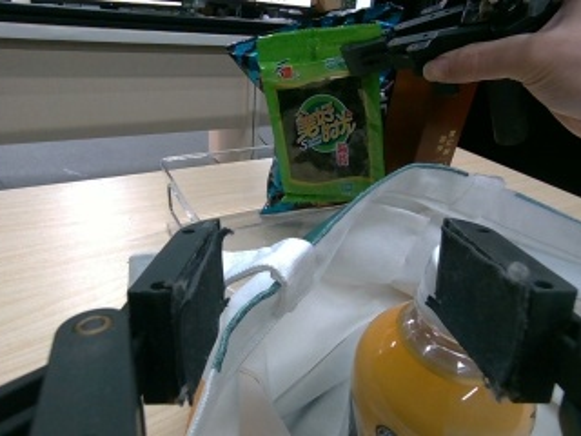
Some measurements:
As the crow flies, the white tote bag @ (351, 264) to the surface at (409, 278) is 0.05 m.
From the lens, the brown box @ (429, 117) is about 0.34 m away.
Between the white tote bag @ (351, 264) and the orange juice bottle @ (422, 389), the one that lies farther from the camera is the white tote bag.
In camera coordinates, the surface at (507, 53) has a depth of 0.23 m.
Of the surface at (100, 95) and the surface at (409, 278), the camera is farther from the surface at (100, 95).
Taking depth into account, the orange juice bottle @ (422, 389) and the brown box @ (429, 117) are 0.27 m apart.
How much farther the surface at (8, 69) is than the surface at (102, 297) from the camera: 0.97 m.
